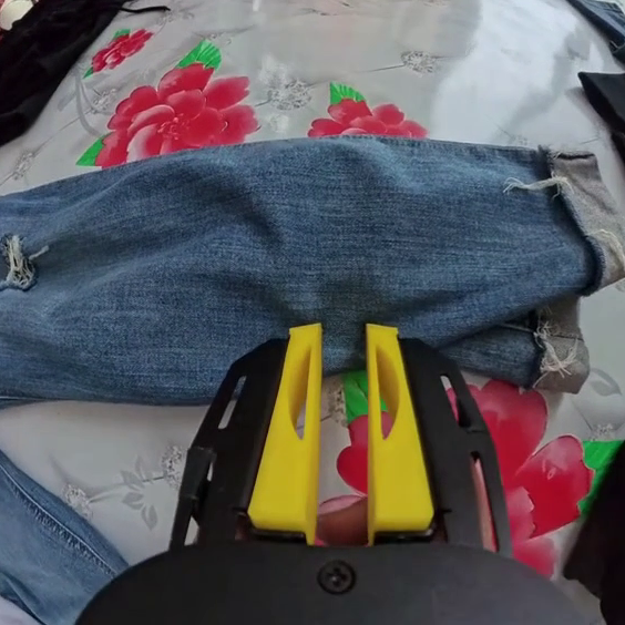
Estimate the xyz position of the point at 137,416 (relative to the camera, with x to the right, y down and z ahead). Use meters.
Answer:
(-0.135, 0.078, 0.210)

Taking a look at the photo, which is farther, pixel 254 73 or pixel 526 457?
pixel 254 73

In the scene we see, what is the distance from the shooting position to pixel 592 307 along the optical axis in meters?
0.20

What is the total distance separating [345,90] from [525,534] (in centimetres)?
40.8

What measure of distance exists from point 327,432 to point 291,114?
25.6 cm

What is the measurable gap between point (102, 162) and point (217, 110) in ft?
0.41

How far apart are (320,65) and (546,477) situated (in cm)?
40.9

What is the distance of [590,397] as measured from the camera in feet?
0.61

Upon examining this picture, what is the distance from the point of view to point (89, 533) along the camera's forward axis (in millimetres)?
192

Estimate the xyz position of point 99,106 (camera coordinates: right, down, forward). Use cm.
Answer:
(-24.3, -23.9, 26.4)

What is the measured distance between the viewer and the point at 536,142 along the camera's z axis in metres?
0.22

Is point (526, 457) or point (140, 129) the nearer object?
point (526, 457)

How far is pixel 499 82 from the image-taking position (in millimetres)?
236

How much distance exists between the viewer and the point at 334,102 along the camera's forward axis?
239mm

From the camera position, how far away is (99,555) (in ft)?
0.60

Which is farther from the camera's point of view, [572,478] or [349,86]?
[349,86]

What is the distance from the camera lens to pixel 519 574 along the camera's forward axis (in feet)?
0.12

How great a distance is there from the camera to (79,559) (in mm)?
177

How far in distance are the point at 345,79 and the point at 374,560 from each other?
32.8 centimetres

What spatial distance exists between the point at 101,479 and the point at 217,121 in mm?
326

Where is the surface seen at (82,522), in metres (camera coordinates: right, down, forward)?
(-0.213, 0.185, 0.196)
